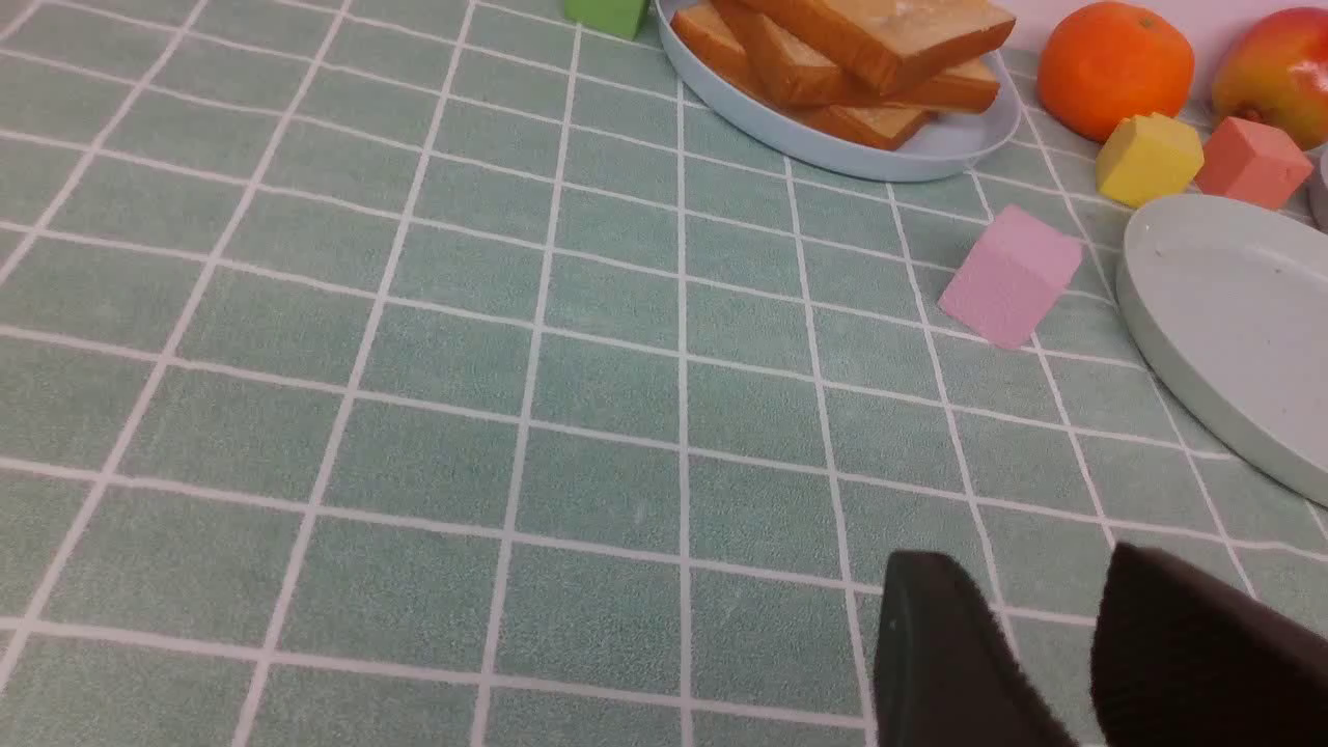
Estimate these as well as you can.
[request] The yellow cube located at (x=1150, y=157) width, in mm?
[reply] ~43 millimetres
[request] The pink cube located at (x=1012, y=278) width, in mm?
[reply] ~35 millimetres
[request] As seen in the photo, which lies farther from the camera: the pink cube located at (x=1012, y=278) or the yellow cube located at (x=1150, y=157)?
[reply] the yellow cube
